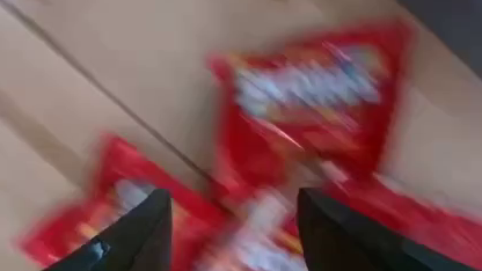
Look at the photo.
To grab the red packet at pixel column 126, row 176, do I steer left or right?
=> Pretty sure it's left.
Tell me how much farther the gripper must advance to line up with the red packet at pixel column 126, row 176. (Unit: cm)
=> 5.0 centimeters or so.
